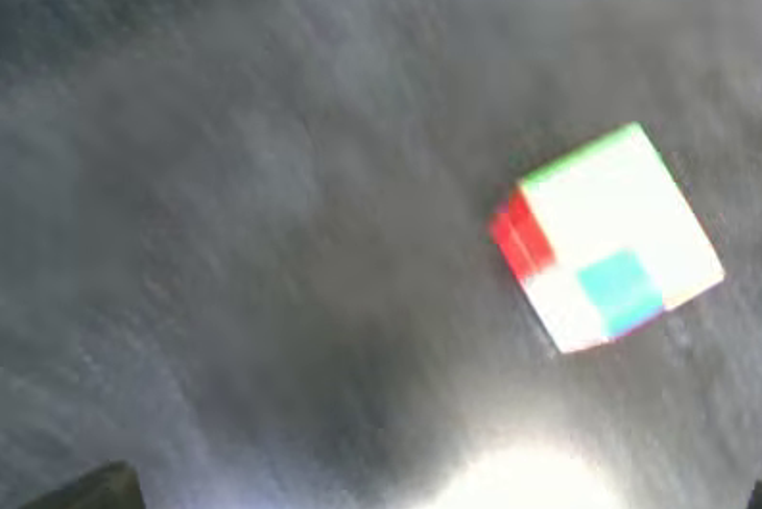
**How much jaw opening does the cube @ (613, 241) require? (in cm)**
6.8 centimetres

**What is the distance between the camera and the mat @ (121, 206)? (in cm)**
24.2 centimetres

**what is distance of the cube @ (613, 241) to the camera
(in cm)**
21.2 centimetres

